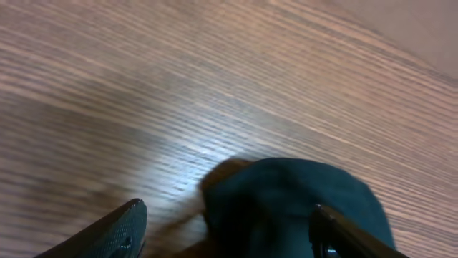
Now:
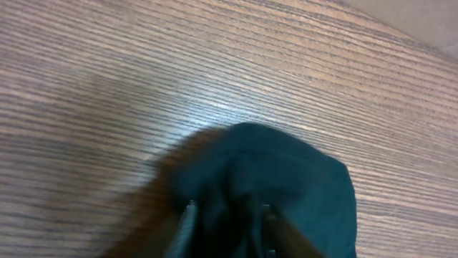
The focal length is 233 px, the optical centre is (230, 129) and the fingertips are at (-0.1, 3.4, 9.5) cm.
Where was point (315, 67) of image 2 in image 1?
[350, 85]
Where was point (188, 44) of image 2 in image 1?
[246, 53]
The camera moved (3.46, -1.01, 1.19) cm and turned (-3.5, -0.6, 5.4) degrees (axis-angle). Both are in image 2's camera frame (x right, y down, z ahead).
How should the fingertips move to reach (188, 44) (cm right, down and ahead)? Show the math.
In image 1: (246, 53)
Lens distortion: small
Corrected for the turn = (246, 53) rotated by (3.5, 0.6, -5.4) degrees = (241, 36)
Shift in x = 241 - 188 = 53 px
Pixels from centre = 241 - 230 = 11 px
Depth = (focal length * move right - pixels from centre * move ahead) / shift = (233 * 3.46 - 11 * 1.19) / 53 = (806.18 - 13.09) / 53 = 793.09 / 53 = 15.0 cm
Right of the camera = (x - centre x) * depth / focal length = (188 - 230) * 15.0 / 233 = -2.7 cm
Down from the camera = (y - centre y) * depth / focal length = (44 - 129) * 15.0 / 233 = -5.5 cm
Offset = (right, down, depth) - fingertips = (-2.7, -5.5, 15.0) - (-0.1, 3.4, 9.5) = (-2.6, -8.9, 5.5) cm
If I closed now, would that point be between the fingertips? no
